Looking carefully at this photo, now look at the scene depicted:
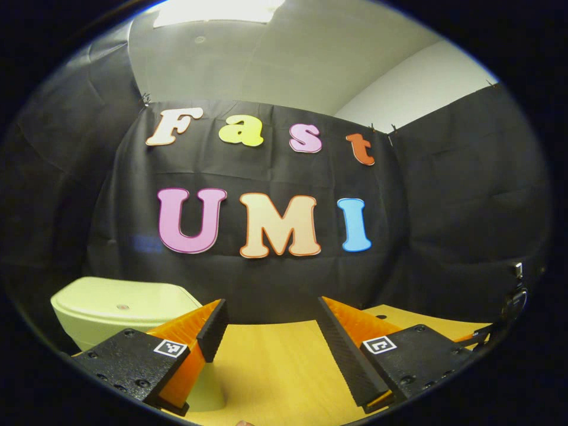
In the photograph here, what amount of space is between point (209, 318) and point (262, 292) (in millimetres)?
610

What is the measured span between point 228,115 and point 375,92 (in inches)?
53.98

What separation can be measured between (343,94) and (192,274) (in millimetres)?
2122

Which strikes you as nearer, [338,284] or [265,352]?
[265,352]

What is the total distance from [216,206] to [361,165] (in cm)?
76.6

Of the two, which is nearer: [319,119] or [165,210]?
[165,210]

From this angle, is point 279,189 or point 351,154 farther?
point 351,154

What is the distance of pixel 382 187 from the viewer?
89.5cm

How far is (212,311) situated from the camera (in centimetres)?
11.5

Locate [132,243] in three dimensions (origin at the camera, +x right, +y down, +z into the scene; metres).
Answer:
(-0.600, 0.138, 0.560)

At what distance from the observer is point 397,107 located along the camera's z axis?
99.6cm

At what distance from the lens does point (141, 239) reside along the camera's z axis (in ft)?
1.892

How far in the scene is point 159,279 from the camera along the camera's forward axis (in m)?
0.559

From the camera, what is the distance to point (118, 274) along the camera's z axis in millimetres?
498

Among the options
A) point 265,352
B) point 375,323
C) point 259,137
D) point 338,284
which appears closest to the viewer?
point 375,323

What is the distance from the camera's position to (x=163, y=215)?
0.621 m

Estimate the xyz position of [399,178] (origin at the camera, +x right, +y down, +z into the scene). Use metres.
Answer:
(0.634, -0.210, 0.869)

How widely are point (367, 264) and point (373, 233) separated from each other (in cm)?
17.0

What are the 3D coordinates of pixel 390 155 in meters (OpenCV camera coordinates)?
(0.629, -0.382, 0.927)

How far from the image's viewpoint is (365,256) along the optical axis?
2.571 ft

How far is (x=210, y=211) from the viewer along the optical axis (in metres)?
0.668

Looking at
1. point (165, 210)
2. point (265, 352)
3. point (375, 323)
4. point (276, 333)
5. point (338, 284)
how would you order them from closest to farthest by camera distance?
point (375, 323) → point (265, 352) → point (276, 333) → point (165, 210) → point (338, 284)

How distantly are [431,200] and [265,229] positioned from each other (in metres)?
0.796
